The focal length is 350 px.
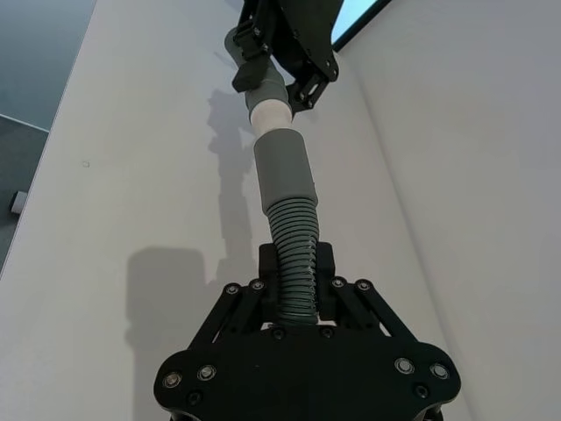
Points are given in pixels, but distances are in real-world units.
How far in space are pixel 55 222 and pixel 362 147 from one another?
0.473 meters

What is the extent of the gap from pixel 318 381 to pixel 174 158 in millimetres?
242

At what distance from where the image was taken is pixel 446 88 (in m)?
0.577

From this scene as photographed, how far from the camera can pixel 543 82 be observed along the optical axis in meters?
0.452

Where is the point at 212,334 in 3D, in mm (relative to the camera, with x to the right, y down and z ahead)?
(-27, 49, 135)

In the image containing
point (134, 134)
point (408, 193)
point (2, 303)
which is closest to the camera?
point (2, 303)

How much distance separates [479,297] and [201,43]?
1.610ft

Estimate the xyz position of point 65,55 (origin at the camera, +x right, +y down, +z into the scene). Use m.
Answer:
(-0.591, -0.422, 0.929)

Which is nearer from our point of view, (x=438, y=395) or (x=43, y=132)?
(x=438, y=395)

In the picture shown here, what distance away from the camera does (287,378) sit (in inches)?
4.15

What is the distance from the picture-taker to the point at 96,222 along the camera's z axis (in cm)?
23.4

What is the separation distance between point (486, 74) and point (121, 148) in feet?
1.742

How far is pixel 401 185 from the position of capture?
1.986 ft

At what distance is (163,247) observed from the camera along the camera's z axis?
0.833ft

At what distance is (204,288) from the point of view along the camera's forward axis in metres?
0.254

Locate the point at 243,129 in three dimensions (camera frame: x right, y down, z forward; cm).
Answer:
(-4.2, -8.7, 36.8)

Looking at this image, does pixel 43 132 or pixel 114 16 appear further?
pixel 43 132

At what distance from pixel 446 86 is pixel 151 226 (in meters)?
0.541

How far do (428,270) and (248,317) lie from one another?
1.489ft

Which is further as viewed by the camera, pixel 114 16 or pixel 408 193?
pixel 408 193

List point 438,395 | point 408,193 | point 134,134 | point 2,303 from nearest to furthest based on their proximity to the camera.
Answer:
1. point 438,395
2. point 2,303
3. point 134,134
4. point 408,193

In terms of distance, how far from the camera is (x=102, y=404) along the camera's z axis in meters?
0.184

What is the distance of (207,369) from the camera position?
0.363 ft
